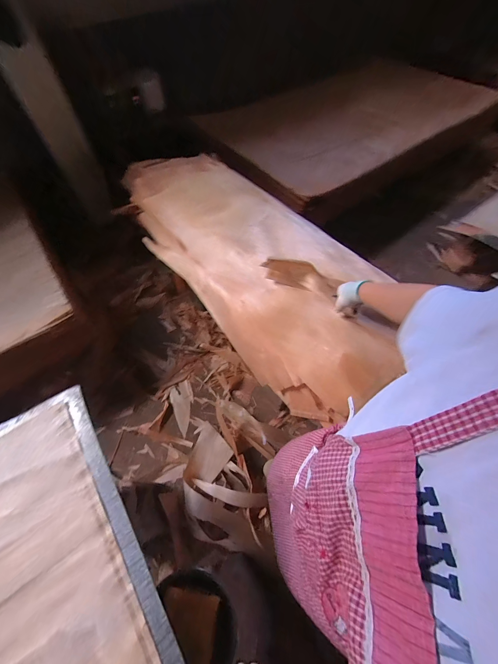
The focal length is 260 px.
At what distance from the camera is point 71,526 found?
49.5cm

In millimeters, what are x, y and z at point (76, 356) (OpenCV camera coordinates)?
(-1005, 145, 1515)

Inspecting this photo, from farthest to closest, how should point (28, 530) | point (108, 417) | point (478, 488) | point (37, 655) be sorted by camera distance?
point (108, 417), point (28, 530), point (37, 655), point (478, 488)

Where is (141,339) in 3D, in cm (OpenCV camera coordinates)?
(-70.2, 5.0, 169.3)

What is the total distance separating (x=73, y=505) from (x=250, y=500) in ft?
2.79

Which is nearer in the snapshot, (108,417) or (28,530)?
(28,530)

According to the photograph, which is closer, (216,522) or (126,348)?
(216,522)

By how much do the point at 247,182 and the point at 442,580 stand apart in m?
1.45

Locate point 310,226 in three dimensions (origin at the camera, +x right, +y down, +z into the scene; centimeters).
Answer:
(24.7, -42.4, 104.0)

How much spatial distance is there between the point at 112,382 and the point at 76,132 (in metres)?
1.71

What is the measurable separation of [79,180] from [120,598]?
234.9 centimetres

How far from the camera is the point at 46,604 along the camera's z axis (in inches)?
17.59

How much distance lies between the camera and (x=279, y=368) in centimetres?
82.5

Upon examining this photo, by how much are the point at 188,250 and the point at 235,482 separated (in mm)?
1078

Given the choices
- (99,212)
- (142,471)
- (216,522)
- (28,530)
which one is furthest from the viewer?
(99,212)

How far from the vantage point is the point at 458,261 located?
1.13 m

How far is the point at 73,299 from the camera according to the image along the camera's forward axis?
1.29m

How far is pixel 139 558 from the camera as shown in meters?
0.48

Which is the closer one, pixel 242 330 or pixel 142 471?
pixel 242 330

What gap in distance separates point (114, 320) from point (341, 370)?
4.883 ft

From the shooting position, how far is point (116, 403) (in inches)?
58.68

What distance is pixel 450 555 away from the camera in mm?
183

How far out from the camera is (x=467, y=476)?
189 millimetres
